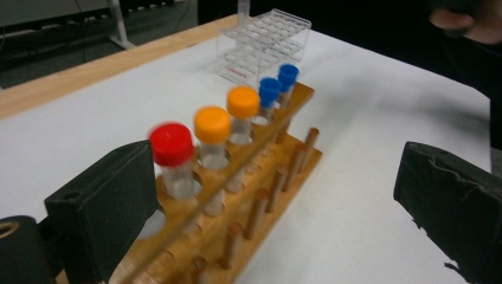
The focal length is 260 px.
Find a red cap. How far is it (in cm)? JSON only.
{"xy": [169, 135], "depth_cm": 11.9}
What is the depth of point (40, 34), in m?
1.701
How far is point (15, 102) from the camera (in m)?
0.347
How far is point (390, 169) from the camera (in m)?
0.310
